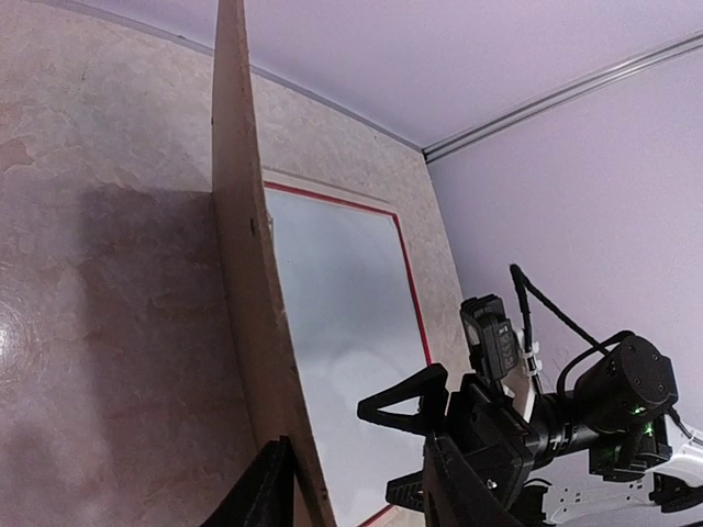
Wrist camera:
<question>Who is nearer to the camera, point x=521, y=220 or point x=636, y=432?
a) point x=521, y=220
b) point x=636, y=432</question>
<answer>b</answer>
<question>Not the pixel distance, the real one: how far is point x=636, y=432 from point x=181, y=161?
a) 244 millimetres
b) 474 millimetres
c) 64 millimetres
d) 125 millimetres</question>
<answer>b</answer>
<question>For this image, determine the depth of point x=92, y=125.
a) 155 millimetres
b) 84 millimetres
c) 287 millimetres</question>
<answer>c</answer>
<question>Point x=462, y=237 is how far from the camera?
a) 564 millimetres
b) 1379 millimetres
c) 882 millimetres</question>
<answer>c</answer>
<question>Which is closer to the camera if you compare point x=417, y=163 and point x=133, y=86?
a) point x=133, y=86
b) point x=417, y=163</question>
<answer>a</answer>
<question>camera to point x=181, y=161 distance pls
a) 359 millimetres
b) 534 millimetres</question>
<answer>a</answer>
